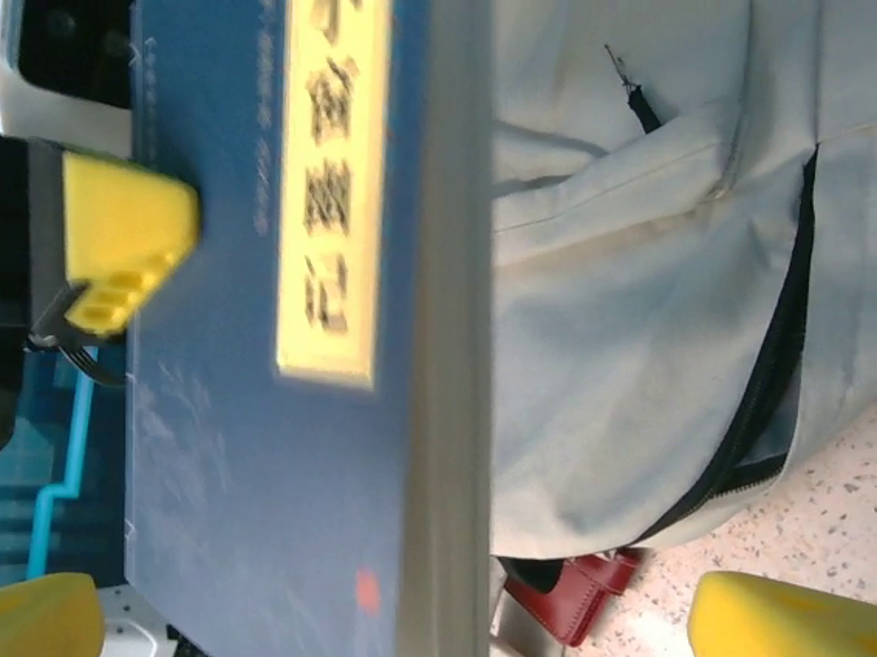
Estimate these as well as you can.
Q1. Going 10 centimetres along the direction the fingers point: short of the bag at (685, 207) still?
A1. yes

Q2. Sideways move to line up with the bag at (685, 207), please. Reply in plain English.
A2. About 12.9 centimetres right.

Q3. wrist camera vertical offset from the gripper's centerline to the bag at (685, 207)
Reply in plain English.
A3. Just 2.2 centimetres up.

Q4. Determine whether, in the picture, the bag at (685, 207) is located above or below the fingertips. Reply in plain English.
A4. In the picture, the bag at (685, 207) is above the fingertips.

